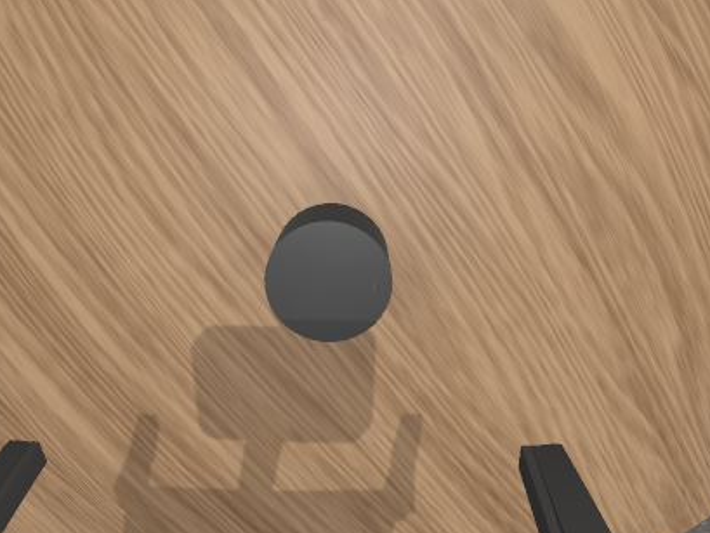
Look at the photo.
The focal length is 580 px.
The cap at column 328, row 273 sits 7 inches from the camera.
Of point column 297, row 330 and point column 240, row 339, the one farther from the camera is point column 240, row 339.
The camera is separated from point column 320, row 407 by 9 inches.
